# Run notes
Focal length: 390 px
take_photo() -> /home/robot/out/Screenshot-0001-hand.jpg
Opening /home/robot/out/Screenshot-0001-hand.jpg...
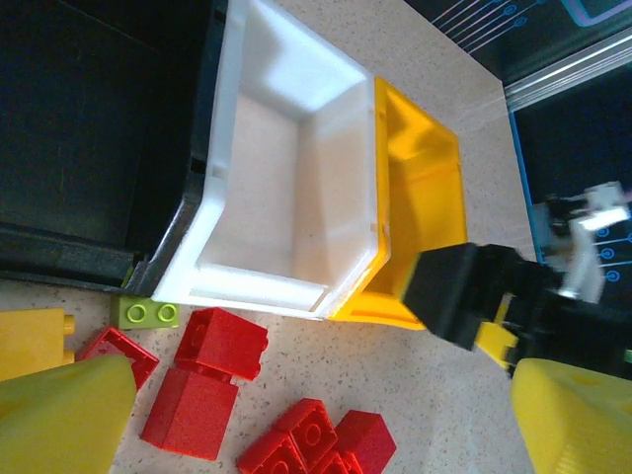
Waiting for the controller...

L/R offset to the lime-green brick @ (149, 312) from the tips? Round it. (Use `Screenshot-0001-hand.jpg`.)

Estimate: 9 centimeters to the left.

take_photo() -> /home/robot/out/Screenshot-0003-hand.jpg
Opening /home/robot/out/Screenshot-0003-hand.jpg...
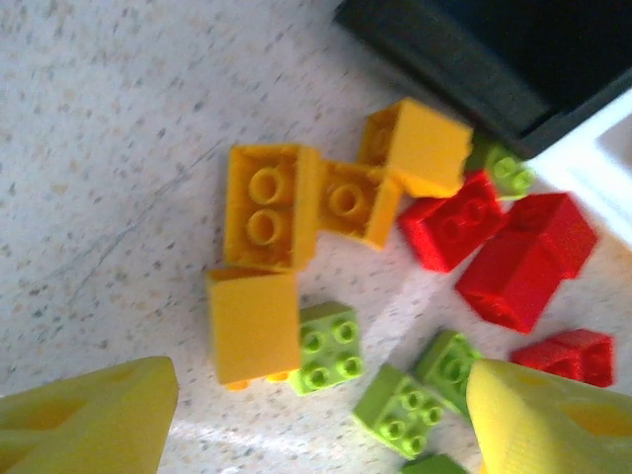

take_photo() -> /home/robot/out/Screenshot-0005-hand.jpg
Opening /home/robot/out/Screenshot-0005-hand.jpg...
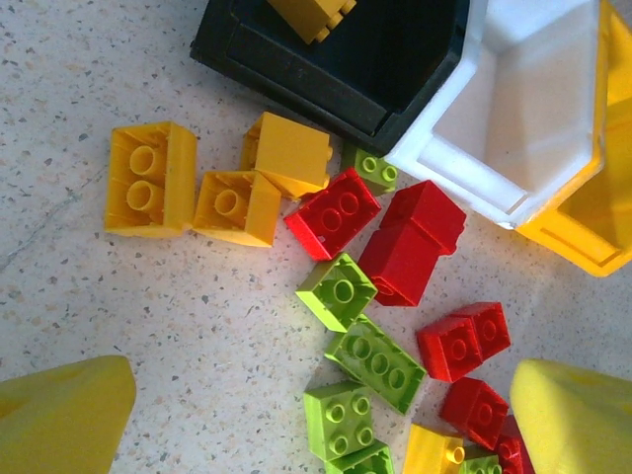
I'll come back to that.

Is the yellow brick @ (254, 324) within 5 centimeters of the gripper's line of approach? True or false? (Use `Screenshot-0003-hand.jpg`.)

True

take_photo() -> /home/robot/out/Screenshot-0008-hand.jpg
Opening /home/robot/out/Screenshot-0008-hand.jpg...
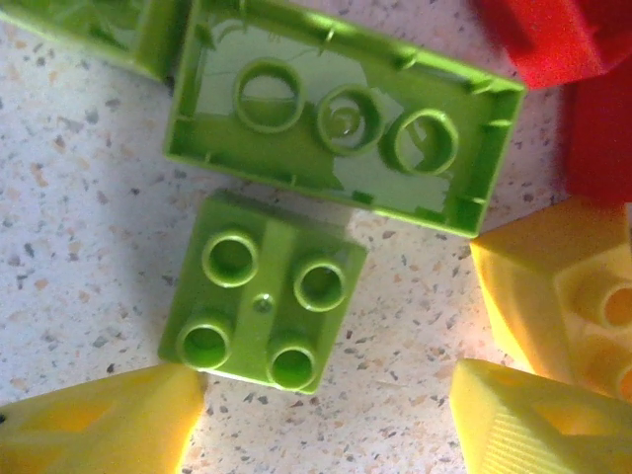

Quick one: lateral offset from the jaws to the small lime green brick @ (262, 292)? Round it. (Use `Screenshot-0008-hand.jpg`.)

Close to 1 centimeter to the left.

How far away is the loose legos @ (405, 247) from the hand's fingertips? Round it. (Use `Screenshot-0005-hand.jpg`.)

Roughly 14 centimeters.

